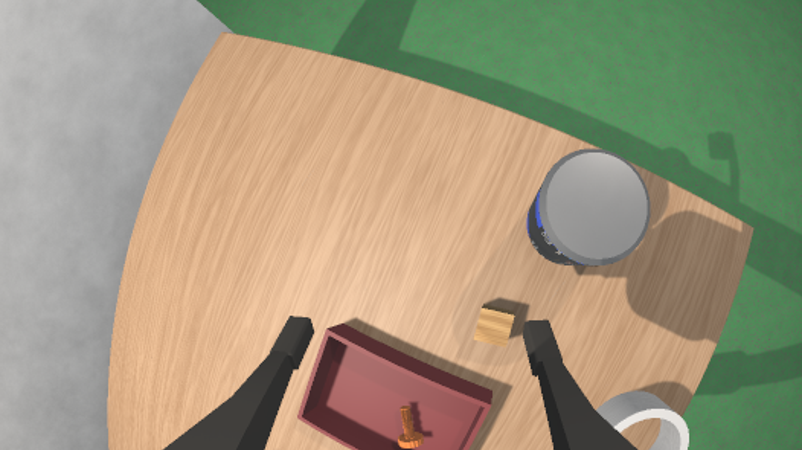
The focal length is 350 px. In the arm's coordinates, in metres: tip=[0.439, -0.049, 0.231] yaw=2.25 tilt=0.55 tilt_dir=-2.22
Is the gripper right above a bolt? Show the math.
Bolt: at (410, 432)
Spot straight below the gripper: (466, 289)
Error right in the image: about -0.050 m
Error up in the image: about -0.137 m
Image right, in the arm's axes = (cos(yaw), sin(yaw)) = (cos(2.25), sin(2.25)) = (-0.628, 0.778)
Image up, in the arm's axes = (-sin(yaw), cos(yaw)) = (-0.778, -0.628)
Move = error right * image right + error up * image up = -0.050 * (-0.628, 0.778) + (-0.137) * (-0.778, -0.628) = (0.138, 0.047) m
New position = tip + move = (0.439, -0.049) + (0.138, 0.047) = (0.577, -0.002) m
Distance to move = sqrt(0.138^2 + 0.047^2) = 0.146 m
Lined up (within 0.02 m)? 0.146 >= 0.02, so no
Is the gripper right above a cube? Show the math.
Cube: at (494, 325)
Spot straight below the gripper: (466, 289)
Error right in the image: about 0.025 m
Error up in the image: about -0.028 m
Image right, in the arm's axes = (cos(yaw), sin(yaw)) = (cos(2.25), sin(2.25)) = (-0.628, 0.778)
Image up, in the arm's axes = (-sin(yaw), cos(yaw)) = (-0.778, -0.628)
Move = error right * image right + error up * image up = 0.025 * (-0.628, 0.778) + (-0.028) * (-0.778, -0.628) = (0.006, 0.037) m
New position = tip + move = (0.439, -0.049) + (0.006, 0.037) = (0.445, -0.012) m
Distance to move = sqrt(0.006^2 + 0.037^2) = 0.037 m
Lined up (within 0.02 m)? 0.037 >= 0.02, so no
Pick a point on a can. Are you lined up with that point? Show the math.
Can: at (589, 209)
Spot straight below the gripper: (466, 289)
Error right in the image: about 0.084 m
Error up in the image: about 0.055 m
Image right, in the arm's axes = (cos(yaw), sin(yaw)) = (cos(2.25), sin(2.25)) = (-0.628, 0.778)
Image up, in the arm's axes = (-sin(yaw), cos(yaw)) = (-0.778, -0.628)
Move = error right * image right + error up * image up = 0.084 * (-0.628, 0.778) + 0.055 * (-0.778, -0.628) = (-0.096, 0.031) m
New position = tip + move = (0.439, -0.049) + (-0.096, 0.031) = (0.343, -0.018) m
Distance to move = sqrt((-0.096)^2 + 0.031^2) = 0.101 m
Lined up (within 0.02 m)? 0.101 >= 0.02, so no
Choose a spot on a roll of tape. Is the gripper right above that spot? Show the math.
Roll of tape: at (644, 408)
Spot straight below the gripper: (466, 289)
Error right in the image: about 0.156 m
Error up in the image: about -0.105 m
Image right, in the arm's axes = (cos(yaw), sin(yaw)) = (cos(2.25), sin(2.25)) = (-0.628, 0.778)
Image up, in the arm's axes = (-sin(yaw), cos(yaw)) = (-0.778, -0.628)
Move = error right * image right + error up * image up = 0.156 * (-0.628, 0.778) + (-0.105) * (-0.778, -0.628) = (-0.016, 0.187) m
New position = tip + move = (0.439, -0.049) + (-0.016, 0.187) = (0.423, 0.138) m
Distance to move = sqrt((-0.016)^2 + 0.187^2) = 0.188 m
Lined up (within 0.02 m)? 0.188 >= 0.02, so no
